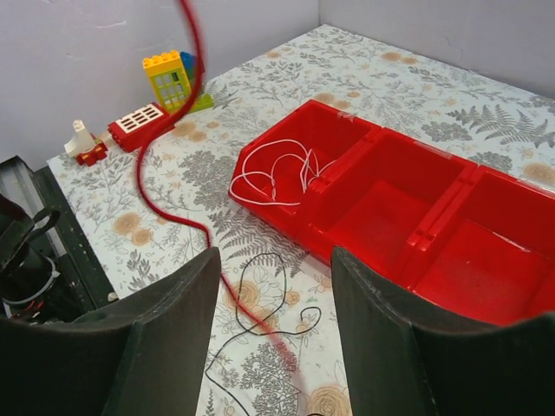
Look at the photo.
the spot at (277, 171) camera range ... 49.5 cm.
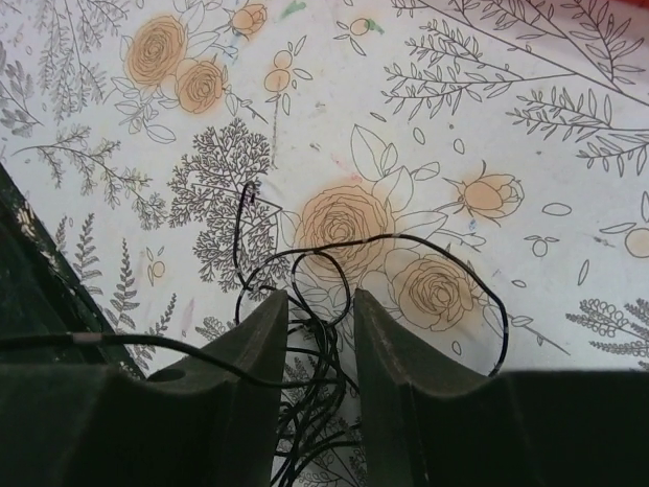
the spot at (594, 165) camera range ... 13.3 cm.
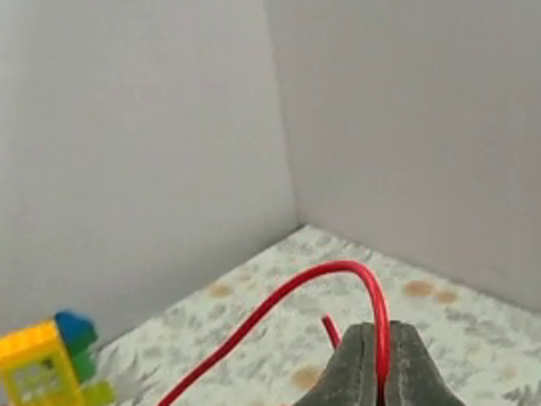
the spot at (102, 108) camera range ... 94.5 cm.
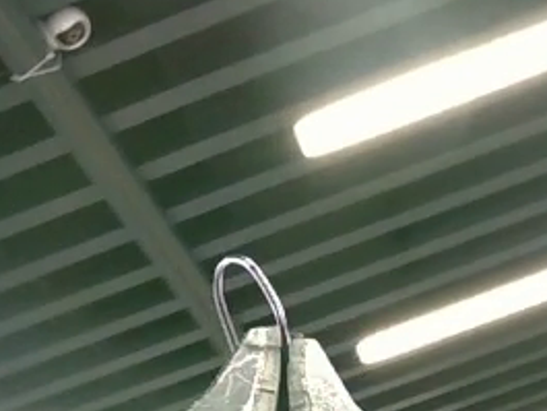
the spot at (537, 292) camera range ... 231.1 cm.
